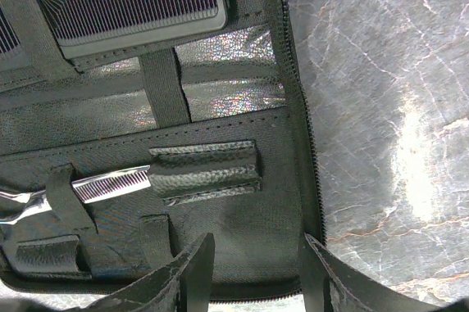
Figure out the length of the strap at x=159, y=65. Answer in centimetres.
approx. 3.1 centimetres

